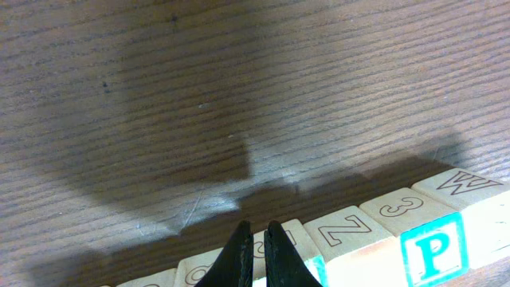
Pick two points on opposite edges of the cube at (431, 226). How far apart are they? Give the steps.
True size ≈ 2.8 cm
Edges: (400, 246), (456, 211)
Size in the image = sqrt((456 - 400)^2 + (246 - 211)^2) = 66 px
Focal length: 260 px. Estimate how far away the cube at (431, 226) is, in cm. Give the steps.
Distance from the camera = focal length * true size / size in the image = 260 * 2.8 / 66 = 11.0 cm
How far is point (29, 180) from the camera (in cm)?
10.4
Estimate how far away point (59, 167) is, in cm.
10.5
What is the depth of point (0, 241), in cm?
10.6
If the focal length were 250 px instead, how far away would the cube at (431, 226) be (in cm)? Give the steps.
Distance from the camera = focal length * true size / size in the image = 250 * 2.8 / 66 = 10.6 cm
